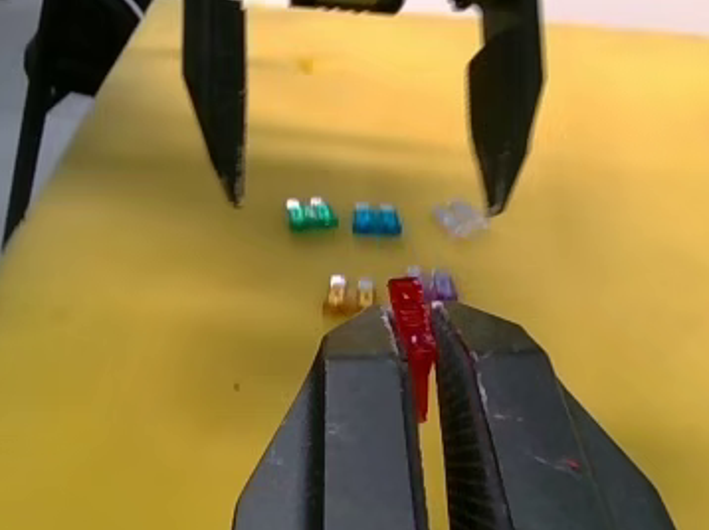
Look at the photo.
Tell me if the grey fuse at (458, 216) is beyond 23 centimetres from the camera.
Yes.
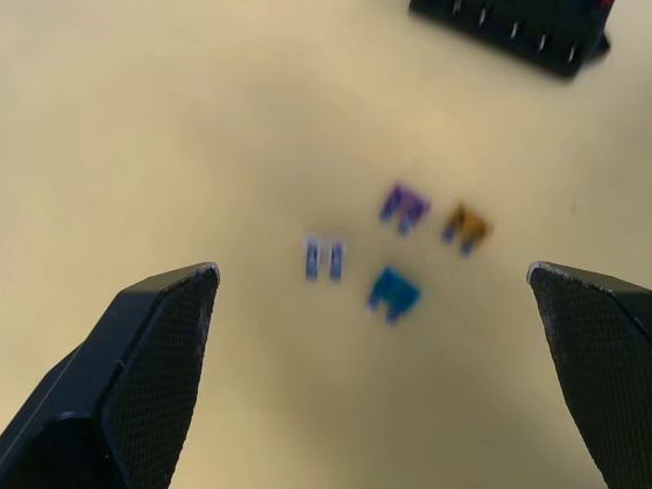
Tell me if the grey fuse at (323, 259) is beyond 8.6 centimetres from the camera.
Yes.
